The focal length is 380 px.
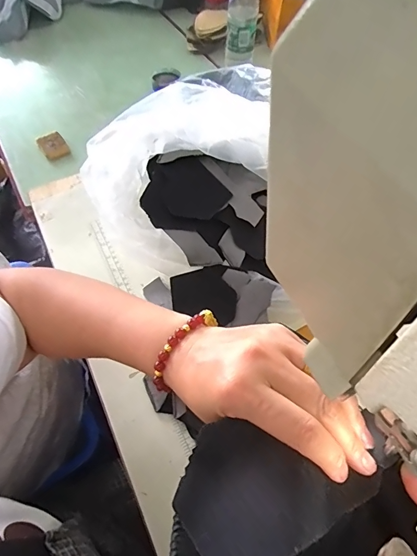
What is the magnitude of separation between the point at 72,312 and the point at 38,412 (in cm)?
23.1

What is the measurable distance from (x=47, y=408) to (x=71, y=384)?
0.253ft

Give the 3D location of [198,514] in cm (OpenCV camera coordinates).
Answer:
(-0.6, 12.7, 20.7)

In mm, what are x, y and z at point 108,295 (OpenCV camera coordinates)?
(-87, 16, 333)

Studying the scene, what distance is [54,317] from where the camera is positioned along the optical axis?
32.1 cm

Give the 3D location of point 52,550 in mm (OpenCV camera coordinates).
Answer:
(-106, 186, 262)

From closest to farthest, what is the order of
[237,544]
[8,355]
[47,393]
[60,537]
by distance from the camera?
[237,544] < [60,537] < [8,355] < [47,393]

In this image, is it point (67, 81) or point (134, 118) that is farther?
point (67, 81)

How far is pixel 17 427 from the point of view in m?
0.434

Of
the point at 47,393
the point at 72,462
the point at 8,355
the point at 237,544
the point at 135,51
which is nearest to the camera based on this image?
the point at 237,544

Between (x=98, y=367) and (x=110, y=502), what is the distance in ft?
0.698

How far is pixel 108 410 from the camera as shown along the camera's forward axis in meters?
0.427

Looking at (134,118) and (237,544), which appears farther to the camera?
(134,118)

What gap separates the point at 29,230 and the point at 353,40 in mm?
896

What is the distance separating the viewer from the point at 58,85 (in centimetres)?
84.9

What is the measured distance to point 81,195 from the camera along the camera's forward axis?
0.618 m

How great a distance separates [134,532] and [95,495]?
7.2 cm

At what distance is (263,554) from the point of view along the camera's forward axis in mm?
185

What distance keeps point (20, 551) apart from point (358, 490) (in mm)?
216

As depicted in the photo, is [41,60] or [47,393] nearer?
[47,393]

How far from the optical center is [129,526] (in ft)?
1.661

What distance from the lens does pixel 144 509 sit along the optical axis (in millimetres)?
375

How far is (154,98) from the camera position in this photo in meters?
0.445
